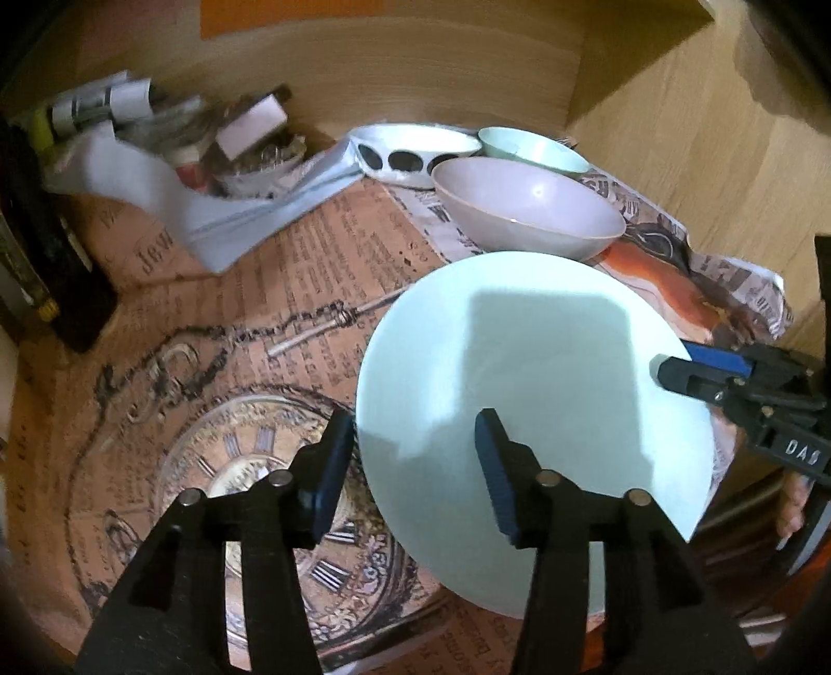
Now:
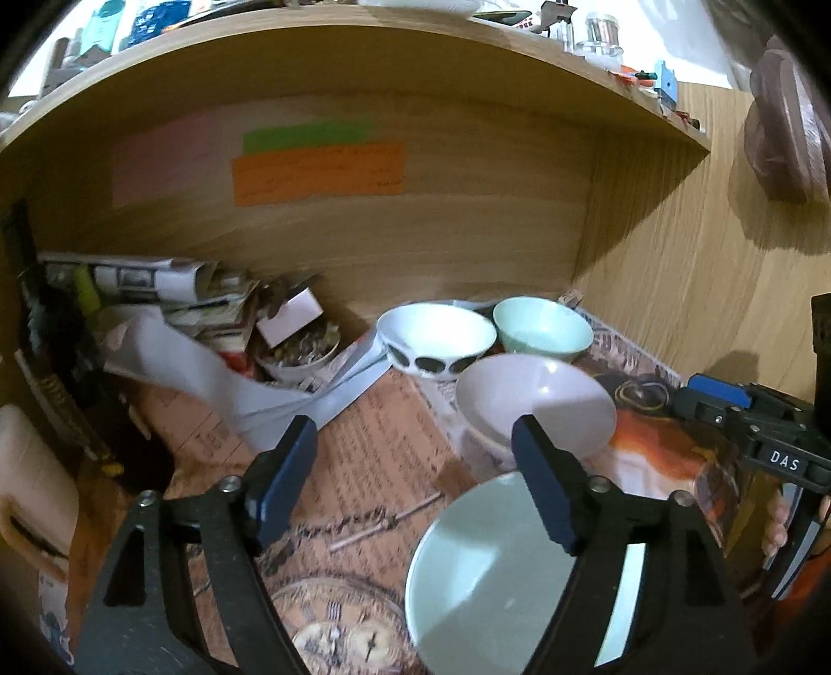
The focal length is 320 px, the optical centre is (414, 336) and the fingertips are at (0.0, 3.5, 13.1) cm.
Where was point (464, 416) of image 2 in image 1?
[445, 214]
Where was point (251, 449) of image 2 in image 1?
[198, 261]
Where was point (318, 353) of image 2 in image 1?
[280, 160]
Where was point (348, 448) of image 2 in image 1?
[306, 247]
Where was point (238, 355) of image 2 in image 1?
[193, 169]
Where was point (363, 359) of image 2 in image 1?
[331, 170]
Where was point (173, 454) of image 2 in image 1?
[115, 287]
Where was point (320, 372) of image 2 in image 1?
[282, 180]
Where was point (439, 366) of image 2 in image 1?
[416, 162]
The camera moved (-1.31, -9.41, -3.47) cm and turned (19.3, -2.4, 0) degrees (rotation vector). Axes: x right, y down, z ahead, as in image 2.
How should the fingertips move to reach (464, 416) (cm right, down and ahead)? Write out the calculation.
Same point in image 1: (445, 214)
Lens distortion: too large to triangulate
Depth: about 27.1 cm
Right of the camera: about 4.3 cm
Down from the camera: about 7.0 cm
Offset = (right, down, depth) - fingertips = (4.3, 7.0, 27.1) - (0.0, 3.5, 13.1) = (4.3, 3.5, 14.0) cm
Between the fingers? no
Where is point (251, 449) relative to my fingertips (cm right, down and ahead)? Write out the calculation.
Same point in image 1: (198, 261)
Lens distortion: too large to triangulate
Depth: about 24.8 cm
Right of the camera: about -14.7 cm
Down from the camera: about 10.2 cm
Offset = (right, down, depth) - fingertips = (-14.7, 10.2, 24.8) - (0.0, 3.5, 13.1) = (-14.7, 6.7, 11.7) cm
Between the fingers? no
